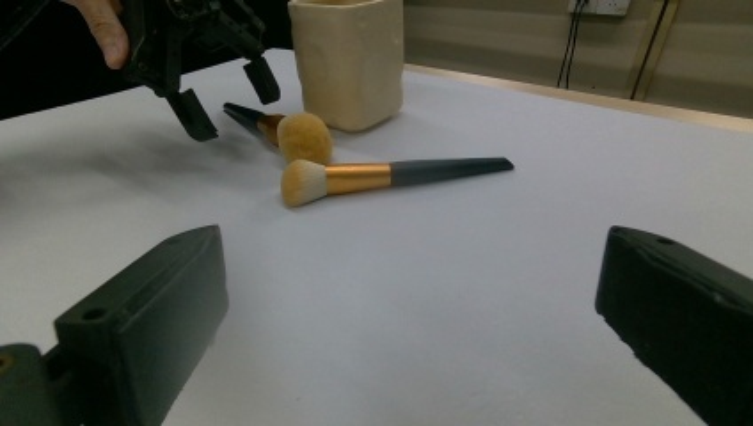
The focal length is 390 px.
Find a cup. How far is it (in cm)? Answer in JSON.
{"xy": [348, 48], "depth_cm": 31.0}
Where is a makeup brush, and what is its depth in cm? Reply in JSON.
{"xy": [315, 181], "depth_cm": 26.1}
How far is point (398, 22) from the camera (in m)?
0.334
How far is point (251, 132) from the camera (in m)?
0.375
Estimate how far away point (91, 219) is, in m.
0.270
